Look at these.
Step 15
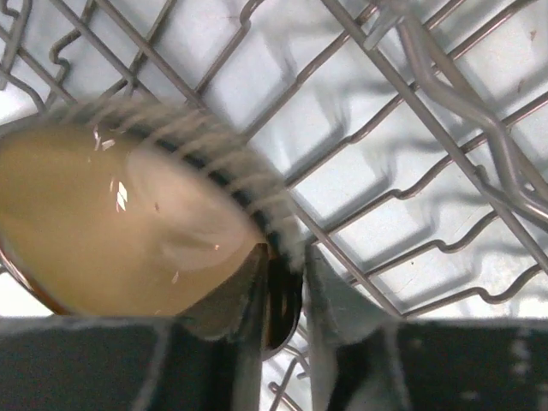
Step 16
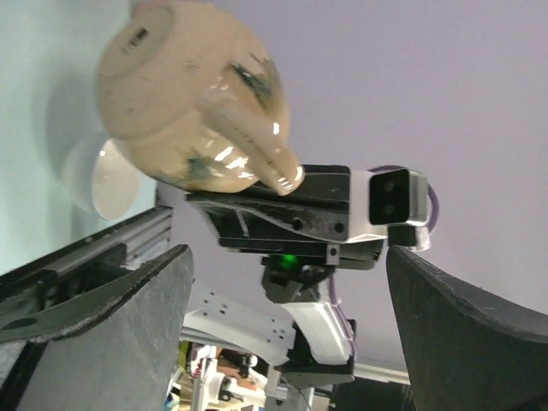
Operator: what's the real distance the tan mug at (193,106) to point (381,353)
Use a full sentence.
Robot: distance from the tan mug at (193,106) to point (381,353) is roughly 834 mm
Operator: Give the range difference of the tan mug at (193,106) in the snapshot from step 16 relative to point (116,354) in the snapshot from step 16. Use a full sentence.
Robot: The range offset of the tan mug at (193,106) in the snapshot from step 16 beyond point (116,354) in the snapshot from step 16 is 86 mm.
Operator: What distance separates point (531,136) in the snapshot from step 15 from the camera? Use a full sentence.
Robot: Point (531,136) in the snapshot from step 15 is at a depth of 122 mm.
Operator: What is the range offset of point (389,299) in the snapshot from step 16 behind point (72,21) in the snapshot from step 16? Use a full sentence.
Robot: Along the optical axis, point (389,299) in the snapshot from step 16 is offset behind point (72,21) in the snapshot from step 16 by 360 mm.
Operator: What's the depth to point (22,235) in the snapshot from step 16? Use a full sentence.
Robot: Point (22,235) in the snapshot from step 16 sits 436 mm from the camera.
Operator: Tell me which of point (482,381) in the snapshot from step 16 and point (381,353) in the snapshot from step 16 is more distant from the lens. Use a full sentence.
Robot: Between point (482,381) in the snapshot from step 16 and point (381,353) in the snapshot from step 16, the one lying at greater depth is point (381,353) in the snapshot from step 16.
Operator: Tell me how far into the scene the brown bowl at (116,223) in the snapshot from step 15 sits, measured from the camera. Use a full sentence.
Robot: Seen from the camera, the brown bowl at (116,223) in the snapshot from step 15 lies at a depth of 157 mm.
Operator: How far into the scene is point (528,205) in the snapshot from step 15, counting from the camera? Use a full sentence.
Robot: Measured from the camera, point (528,205) in the snapshot from step 15 is 134 mm away.
